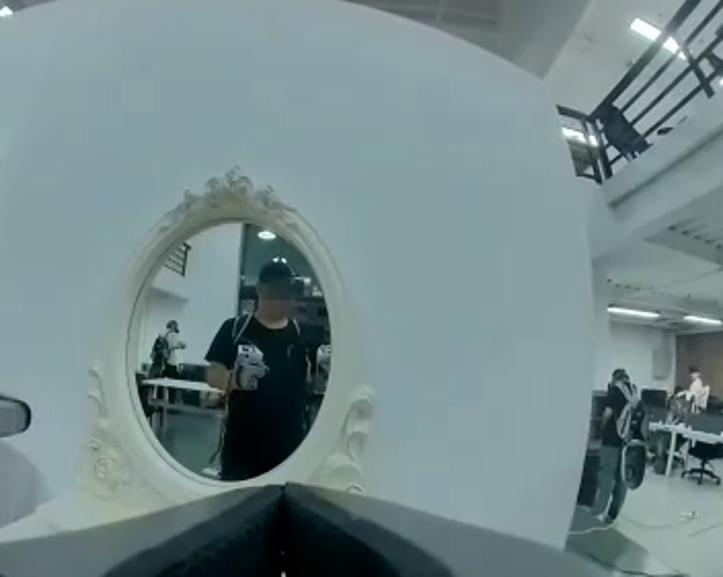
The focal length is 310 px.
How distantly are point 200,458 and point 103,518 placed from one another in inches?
10.32

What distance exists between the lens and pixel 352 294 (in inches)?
23.59

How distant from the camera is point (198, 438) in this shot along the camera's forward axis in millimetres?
546

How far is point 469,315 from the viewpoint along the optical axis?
24.66 inches

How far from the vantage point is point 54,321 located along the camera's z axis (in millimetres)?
545

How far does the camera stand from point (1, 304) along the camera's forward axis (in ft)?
1.762

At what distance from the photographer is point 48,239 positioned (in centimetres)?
59.2

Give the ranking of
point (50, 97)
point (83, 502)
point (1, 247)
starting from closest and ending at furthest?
point (83, 502) < point (1, 247) < point (50, 97)

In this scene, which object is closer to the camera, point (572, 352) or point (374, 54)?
point (572, 352)

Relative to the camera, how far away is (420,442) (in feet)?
1.836

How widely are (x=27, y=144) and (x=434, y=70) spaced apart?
1.317 metres

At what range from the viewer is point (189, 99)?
0.689m

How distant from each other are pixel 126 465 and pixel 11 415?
1.729 feet

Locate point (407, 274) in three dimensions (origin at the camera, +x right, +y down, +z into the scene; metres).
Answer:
(0.091, -0.029, 0.625)

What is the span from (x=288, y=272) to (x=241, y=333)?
163 millimetres

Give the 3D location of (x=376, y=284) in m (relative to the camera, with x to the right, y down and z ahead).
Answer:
(0.030, -0.008, 0.612)

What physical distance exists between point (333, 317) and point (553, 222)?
55.8 centimetres

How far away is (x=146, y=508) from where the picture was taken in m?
0.459

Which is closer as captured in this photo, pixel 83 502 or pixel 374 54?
pixel 83 502

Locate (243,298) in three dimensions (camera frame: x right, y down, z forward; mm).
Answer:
(-244, 18, 613)

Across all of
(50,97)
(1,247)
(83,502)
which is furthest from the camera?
(50,97)

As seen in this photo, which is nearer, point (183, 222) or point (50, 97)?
point (183, 222)

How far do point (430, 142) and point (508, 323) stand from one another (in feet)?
1.394
